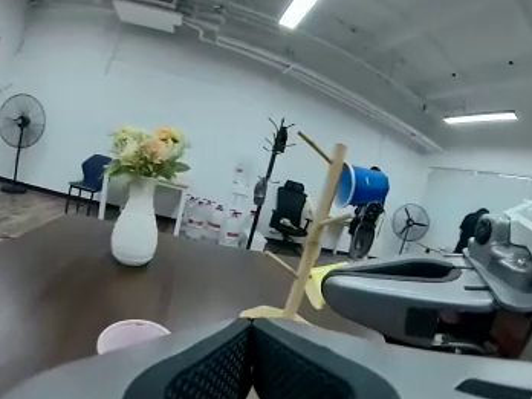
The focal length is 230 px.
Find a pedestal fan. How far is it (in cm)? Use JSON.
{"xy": [408, 222], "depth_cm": 400.1}
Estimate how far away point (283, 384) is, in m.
0.075
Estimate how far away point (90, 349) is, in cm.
22.8
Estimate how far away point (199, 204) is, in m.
3.075
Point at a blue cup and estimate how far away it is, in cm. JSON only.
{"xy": [361, 184], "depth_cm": 30.5}
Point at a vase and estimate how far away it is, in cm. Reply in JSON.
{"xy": [133, 233], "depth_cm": 45.2}
